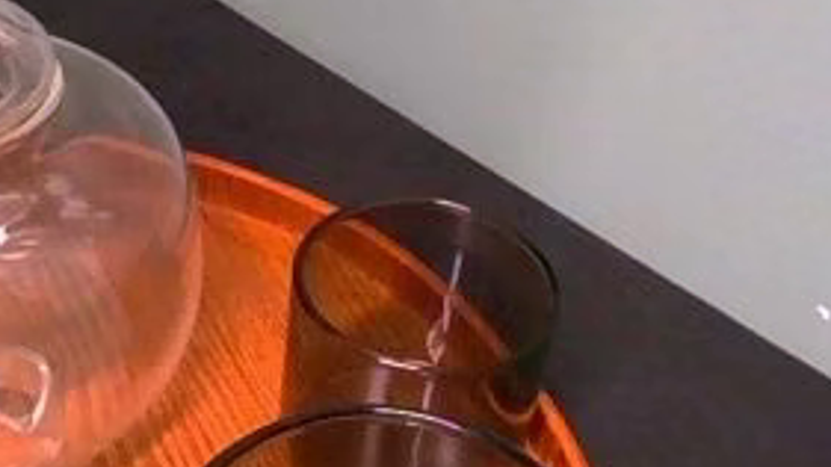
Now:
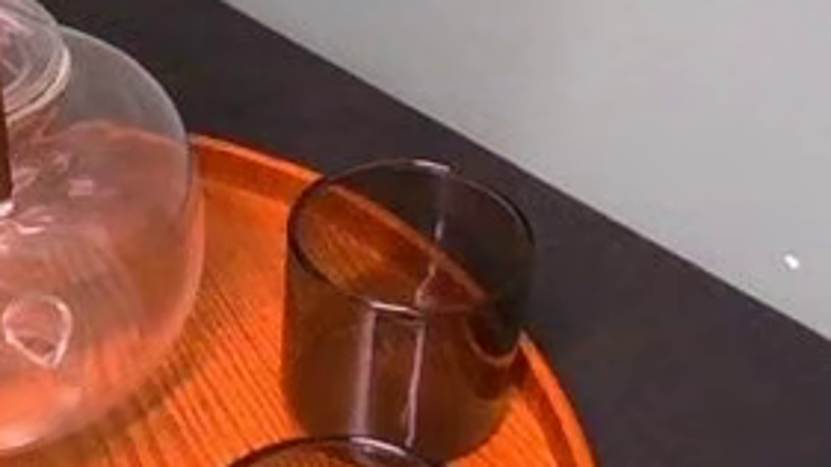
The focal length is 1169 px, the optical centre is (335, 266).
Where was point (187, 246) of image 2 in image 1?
[183, 282]
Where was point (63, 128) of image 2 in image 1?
[54, 147]
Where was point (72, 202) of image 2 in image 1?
[62, 224]
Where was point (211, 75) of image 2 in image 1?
[213, 86]
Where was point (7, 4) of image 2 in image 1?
out of view
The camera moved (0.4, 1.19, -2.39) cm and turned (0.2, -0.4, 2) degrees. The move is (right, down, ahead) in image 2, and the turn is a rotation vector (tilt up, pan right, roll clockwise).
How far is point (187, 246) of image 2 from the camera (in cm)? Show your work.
Match in image 1: (183, 282)
Lens distortion: small
Corrected for the turn = (183, 282) rotated by (-0.2, 0.4, -2) degrees = (192, 291)
Shift in y = 291 - 246 = 45 px
Pixels from centre = 291 - 266 = 25 px
Depth = (focal length * move down - pixels from centre * move ahead) / shift = (1169 * 1.19 - 25 * (-2.39)) / 45 = (1391.11 - (-59.75)) / 45 = 1450.86 / 45 = 32.2 cm
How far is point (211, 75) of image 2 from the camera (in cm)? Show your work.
Match in image 1: (213, 86)
Lens distortion: small
Corrected for the turn = (213, 86) rotated by (-0.2, 0.4, -2) degrees = (215, 95)
Shift in y = 95 - 75 = 20 px
Pixels from centre = 95 - 266 = -171 px
Depth = (focal length * move down - pixels from centre * move ahead) / shift = (1169 * 1.19 - (-171) * (-2.39)) / 20 = (1391.11 - 408.69) / 20 = 982.42 / 20 = 49.1 cm
